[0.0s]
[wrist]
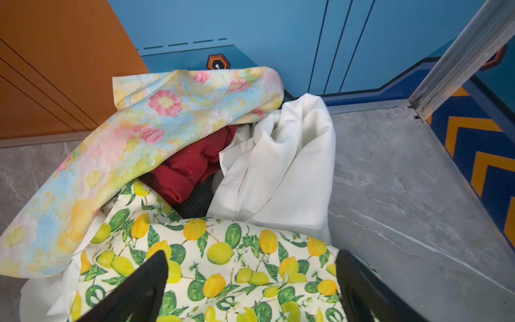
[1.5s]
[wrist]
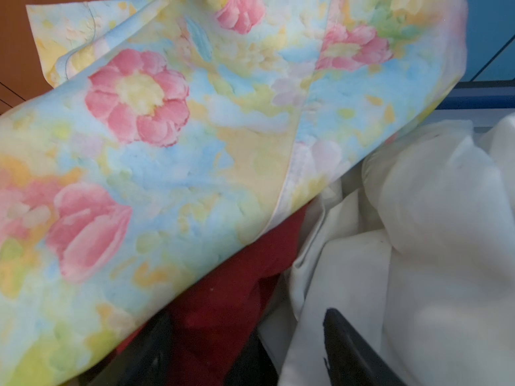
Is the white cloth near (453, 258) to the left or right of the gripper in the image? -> right
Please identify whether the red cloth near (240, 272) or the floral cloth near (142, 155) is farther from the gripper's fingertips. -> floral cloth
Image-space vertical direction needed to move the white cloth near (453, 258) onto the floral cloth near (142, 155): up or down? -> up
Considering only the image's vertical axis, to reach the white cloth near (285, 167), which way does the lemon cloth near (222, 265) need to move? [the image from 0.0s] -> up
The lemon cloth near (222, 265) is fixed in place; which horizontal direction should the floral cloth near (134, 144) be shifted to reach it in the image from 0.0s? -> right
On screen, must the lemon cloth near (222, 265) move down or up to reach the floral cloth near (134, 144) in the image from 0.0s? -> up
